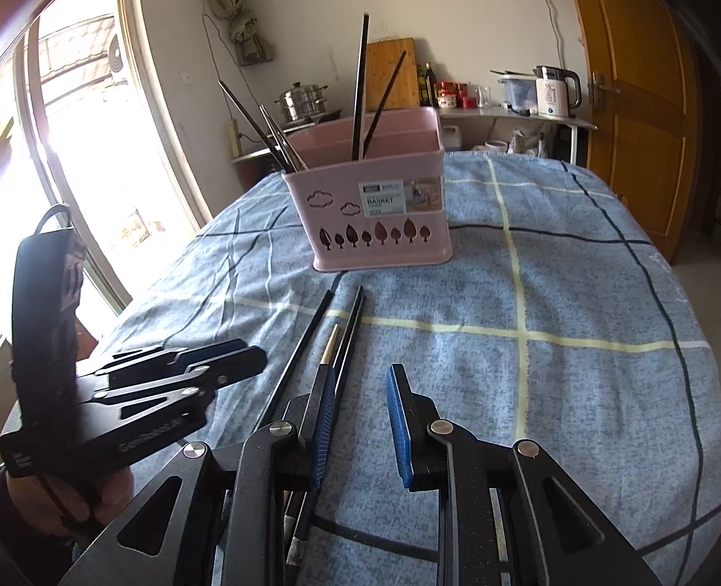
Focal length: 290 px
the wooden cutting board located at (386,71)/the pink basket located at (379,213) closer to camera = The pink basket
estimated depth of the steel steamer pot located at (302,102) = 123 cm
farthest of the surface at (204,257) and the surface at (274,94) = The surface at (274,94)
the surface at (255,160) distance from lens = 151 cm
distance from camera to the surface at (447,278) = 25 cm
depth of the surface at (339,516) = 12 cm
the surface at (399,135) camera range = 24 cm
